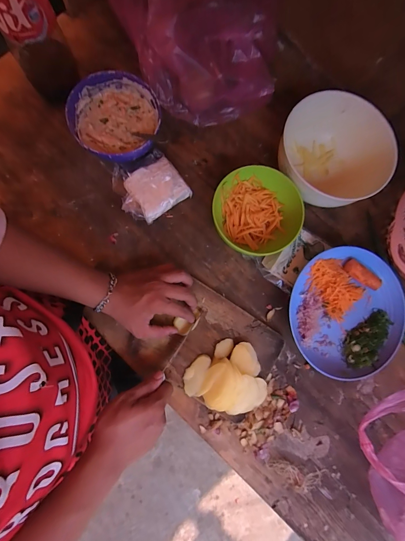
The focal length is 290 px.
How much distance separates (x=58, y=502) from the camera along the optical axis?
31.8 cm

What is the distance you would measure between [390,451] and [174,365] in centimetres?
32.2

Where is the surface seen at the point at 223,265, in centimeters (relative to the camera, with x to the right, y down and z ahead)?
(3.8, -0.9, 52.8)

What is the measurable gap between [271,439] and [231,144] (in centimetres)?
54.3

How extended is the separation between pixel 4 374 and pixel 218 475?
1.23 meters

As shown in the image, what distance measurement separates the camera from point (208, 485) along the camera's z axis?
3.846ft

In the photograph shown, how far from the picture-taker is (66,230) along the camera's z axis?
0.51 meters

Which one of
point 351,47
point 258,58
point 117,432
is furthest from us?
point 351,47

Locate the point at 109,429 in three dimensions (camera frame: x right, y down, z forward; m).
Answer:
(-0.120, 0.205, 0.372)

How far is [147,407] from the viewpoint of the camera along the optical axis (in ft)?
1.29

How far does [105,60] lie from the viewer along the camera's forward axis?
57.8 centimetres

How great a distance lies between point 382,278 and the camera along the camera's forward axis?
505 mm

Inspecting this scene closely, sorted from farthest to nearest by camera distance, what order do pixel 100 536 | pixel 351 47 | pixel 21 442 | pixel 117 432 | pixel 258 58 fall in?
pixel 100 536 > pixel 351 47 > pixel 258 58 > pixel 117 432 > pixel 21 442

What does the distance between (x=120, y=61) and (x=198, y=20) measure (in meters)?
0.25

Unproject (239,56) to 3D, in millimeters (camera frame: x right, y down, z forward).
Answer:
(60, -352, 471)

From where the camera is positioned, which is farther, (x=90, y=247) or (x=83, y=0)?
(x=83, y=0)

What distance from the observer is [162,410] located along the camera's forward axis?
0.41 meters

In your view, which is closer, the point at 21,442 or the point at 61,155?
the point at 21,442

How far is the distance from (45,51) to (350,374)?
30.17 inches

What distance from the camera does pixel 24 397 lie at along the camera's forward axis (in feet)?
0.81

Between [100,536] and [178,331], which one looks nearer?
[178,331]

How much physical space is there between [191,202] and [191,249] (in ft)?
0.30

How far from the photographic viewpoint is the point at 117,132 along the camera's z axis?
0.50 meters
